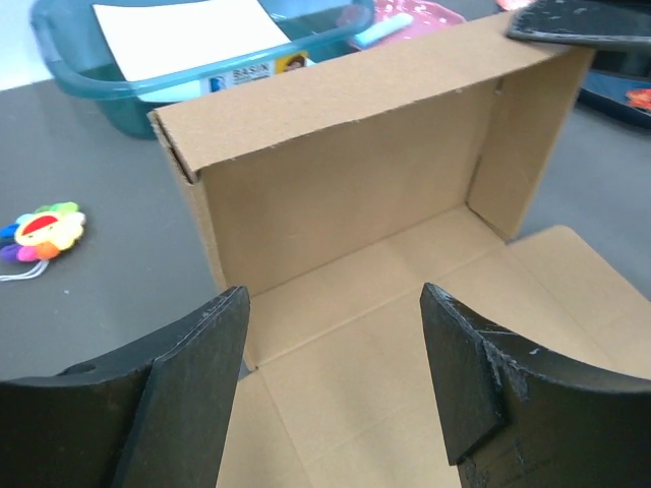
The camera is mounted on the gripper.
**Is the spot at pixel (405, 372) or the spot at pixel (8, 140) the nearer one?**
the spot at pixel (405, 372)

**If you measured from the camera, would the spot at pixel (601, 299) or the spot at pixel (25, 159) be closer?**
the spot at pixel (601, 299)

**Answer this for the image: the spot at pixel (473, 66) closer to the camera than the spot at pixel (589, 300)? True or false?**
true

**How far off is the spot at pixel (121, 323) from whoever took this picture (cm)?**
about 31.5 cm

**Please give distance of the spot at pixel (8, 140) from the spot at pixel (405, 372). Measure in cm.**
about 47.8 cm

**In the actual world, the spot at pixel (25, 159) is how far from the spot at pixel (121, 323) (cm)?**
about 24.0 cm

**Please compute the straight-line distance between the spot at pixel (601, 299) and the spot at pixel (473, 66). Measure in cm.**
about 25.1 cm

